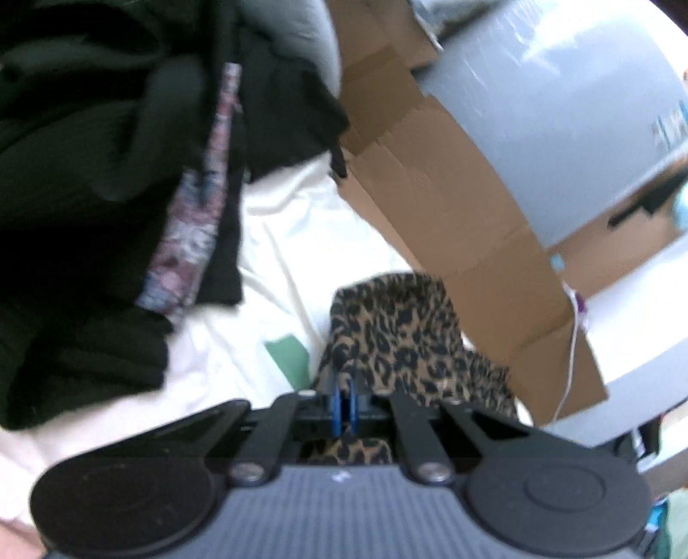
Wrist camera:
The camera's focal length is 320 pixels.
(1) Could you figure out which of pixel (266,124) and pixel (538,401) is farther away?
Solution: pixel (538,401)
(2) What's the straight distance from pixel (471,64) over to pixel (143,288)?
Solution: 56.3 cm or so.
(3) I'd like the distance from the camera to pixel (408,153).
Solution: Maybe 48.8 cm.
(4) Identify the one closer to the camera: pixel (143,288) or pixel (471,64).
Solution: Pixel (143,288) is in front.
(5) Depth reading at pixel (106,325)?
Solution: Somewhere near 12.8 cm.
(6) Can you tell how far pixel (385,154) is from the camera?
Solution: 49.7 cm or so.
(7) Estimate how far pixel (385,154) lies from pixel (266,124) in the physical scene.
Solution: Straight line: 30.9 cm.
